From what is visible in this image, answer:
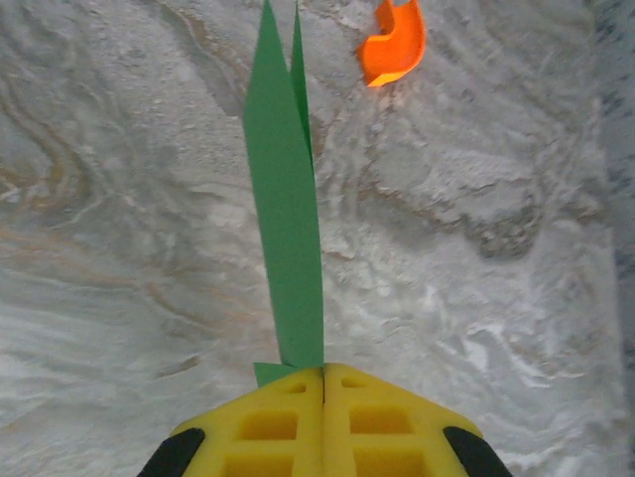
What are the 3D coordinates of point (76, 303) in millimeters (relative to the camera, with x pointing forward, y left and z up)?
(199, 125, -33)

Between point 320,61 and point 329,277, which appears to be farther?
point 320,61

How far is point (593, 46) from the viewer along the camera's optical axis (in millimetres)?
492

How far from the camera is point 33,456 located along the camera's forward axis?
182 millimetres

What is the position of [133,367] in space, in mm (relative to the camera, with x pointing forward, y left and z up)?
(207, 100, -69)

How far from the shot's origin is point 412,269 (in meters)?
0.304

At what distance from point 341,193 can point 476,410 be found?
210 millimetres

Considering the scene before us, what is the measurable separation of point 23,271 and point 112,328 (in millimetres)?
50

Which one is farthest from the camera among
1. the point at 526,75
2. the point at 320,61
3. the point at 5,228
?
the point at 526,75

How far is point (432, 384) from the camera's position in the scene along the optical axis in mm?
298

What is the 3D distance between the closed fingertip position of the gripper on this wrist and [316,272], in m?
0.027

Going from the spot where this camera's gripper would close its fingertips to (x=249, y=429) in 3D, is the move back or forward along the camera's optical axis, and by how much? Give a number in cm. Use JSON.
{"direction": "back", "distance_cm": 2.2}

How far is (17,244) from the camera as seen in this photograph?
0.190m

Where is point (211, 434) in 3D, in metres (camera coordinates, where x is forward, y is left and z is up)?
(0.063, 0.017, -0.032)

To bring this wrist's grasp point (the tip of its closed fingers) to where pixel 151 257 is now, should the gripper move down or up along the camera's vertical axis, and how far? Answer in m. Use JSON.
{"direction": "up", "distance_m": 0.025}

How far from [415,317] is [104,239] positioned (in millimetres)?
219

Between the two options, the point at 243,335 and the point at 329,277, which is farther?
the point at 329,277

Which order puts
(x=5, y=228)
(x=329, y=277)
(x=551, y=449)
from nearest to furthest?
(x=5, y=228) → (x=329, y=277) → (x=551, y=449)

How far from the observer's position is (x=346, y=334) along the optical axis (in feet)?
0.885

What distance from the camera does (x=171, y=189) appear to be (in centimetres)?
22.8

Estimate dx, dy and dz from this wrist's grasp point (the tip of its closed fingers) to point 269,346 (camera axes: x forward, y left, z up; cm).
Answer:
(14.9, 3.2, -3.2)

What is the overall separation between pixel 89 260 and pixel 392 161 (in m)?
0.221

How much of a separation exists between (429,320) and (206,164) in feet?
0.664

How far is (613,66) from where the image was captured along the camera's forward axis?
510 mm

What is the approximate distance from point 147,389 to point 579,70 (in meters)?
0.564

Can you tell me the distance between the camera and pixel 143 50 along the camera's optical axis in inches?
9.09

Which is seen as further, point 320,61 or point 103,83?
point 320,61
